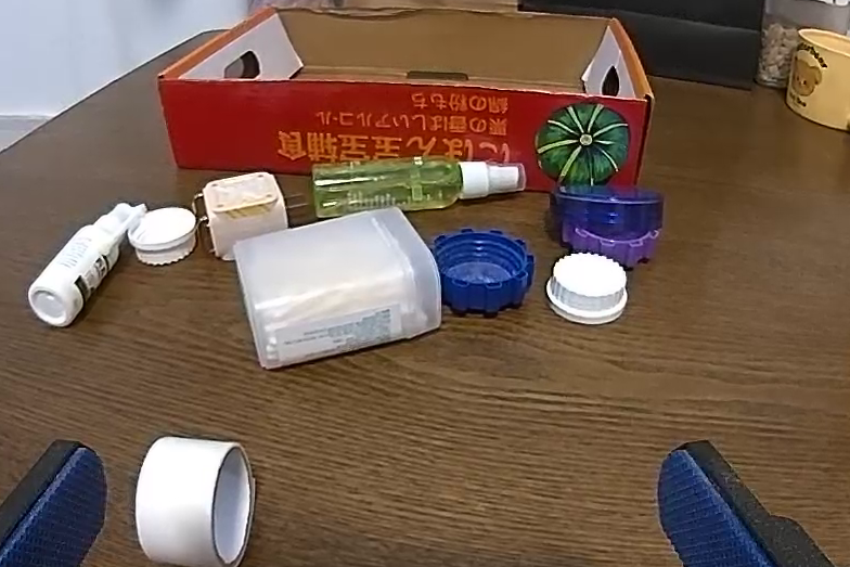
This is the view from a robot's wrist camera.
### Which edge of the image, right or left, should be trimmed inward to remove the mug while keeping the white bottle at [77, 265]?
right

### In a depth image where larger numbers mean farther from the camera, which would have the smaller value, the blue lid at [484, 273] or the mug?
the blue lid

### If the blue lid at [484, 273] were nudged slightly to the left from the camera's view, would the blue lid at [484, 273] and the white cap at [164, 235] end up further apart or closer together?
closer together

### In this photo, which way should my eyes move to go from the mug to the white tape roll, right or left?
left

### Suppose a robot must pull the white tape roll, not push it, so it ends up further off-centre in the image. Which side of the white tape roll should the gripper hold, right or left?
left

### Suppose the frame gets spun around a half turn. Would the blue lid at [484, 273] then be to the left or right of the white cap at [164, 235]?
left

